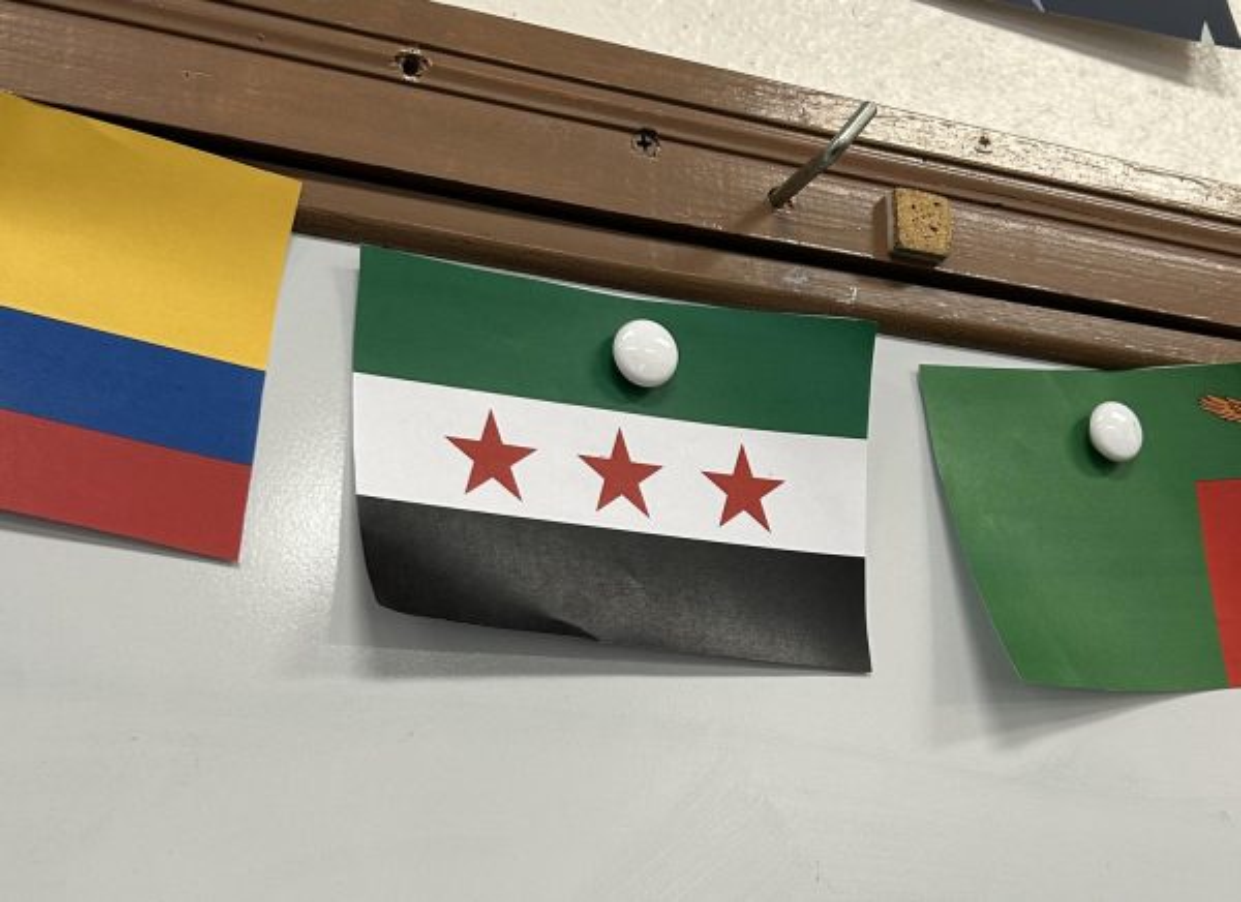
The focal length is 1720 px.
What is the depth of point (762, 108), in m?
0.659
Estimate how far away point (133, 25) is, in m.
0.601
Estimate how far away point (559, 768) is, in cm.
58.3
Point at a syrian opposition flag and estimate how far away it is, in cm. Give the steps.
Pixel: (611, 464)
Opposite edges: (354, 394), (863, 534)
Size in pixels = sqrt((863 - 354)^2 + (534 - 394)^2) = 528 px
True size ≈ 18.6 cm
Depth = focal length * true size / size in pixels = 1720 * 18.6 / 528 = 60.6 cm
